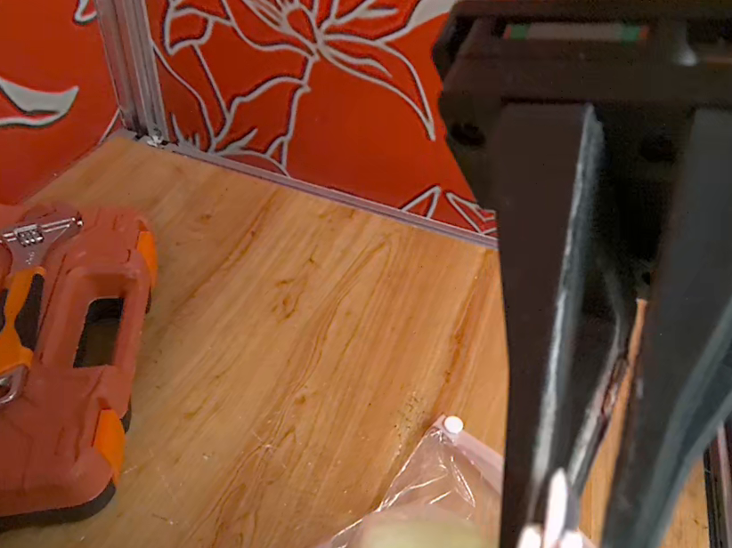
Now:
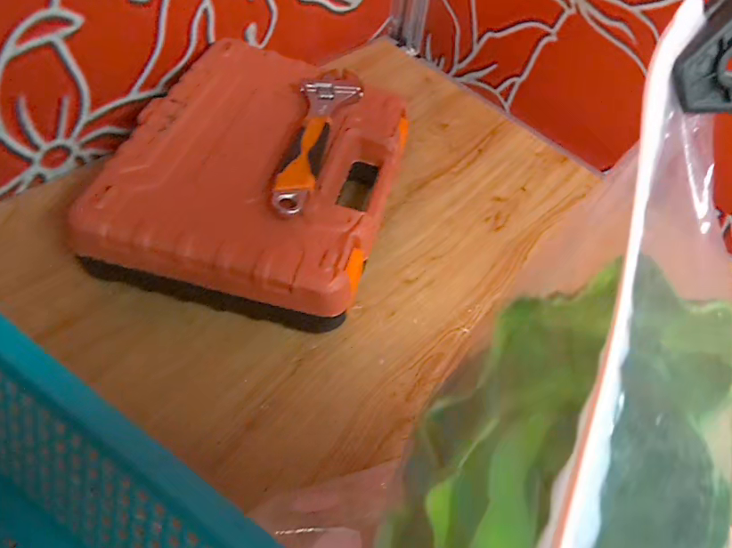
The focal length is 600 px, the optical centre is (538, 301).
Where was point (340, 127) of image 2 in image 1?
[58, 272]
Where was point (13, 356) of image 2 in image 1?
out of view
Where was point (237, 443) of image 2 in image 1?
out of view
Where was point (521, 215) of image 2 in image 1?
[313, 291]
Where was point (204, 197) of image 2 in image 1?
out of view
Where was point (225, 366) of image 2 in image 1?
out of view
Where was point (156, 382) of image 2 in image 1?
out of view
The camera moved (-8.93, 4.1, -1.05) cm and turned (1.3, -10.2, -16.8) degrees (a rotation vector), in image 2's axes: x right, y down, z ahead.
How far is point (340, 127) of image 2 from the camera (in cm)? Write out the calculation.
In image 1: (58, 272)
Lens distortion: small, but non-square pixels can throw off triangulation
Depth ≈ 54.1 cm
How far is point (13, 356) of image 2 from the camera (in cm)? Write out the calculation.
In image 1: out of view, so can't triangulate
Depth ≈ 28.4 cm
